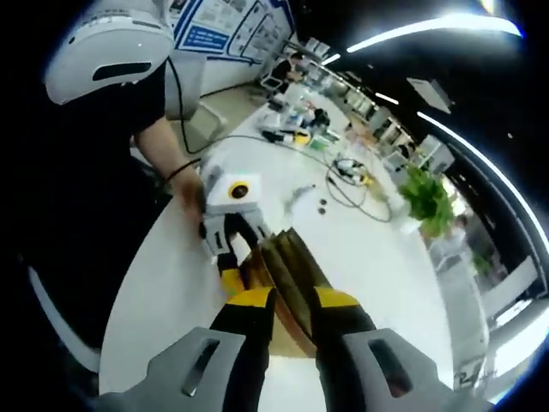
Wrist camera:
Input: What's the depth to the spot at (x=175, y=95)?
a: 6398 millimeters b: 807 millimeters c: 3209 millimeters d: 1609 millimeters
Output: b
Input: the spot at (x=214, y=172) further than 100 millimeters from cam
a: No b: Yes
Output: b
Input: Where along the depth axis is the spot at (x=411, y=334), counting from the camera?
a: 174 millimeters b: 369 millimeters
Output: b
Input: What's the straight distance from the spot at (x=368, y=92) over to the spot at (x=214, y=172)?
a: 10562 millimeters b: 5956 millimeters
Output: b
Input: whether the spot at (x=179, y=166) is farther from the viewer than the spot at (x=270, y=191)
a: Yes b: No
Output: b
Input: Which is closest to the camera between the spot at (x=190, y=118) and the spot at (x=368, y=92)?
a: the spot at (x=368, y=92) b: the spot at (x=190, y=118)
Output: b
